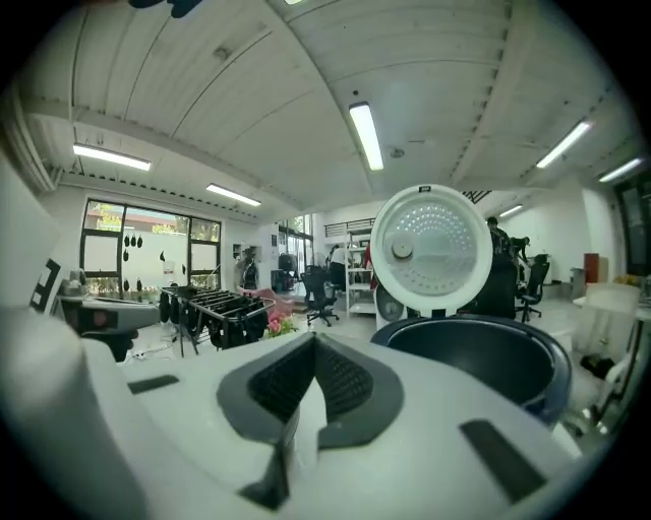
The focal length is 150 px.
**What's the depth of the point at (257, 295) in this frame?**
That's 72.3 in.

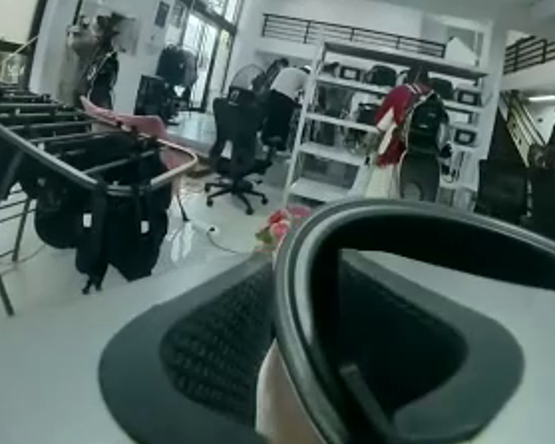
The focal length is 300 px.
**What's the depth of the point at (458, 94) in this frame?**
That's 104.7 in.

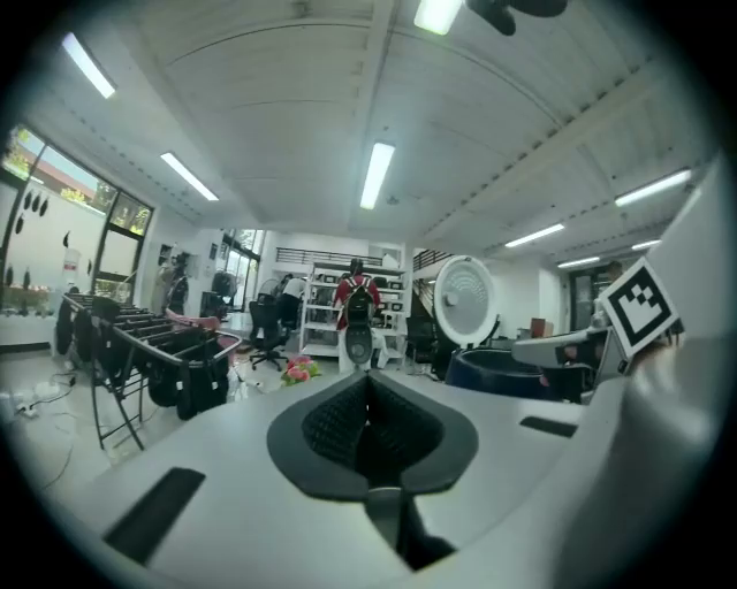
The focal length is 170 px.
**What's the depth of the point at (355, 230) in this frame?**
That's 150.2 in.

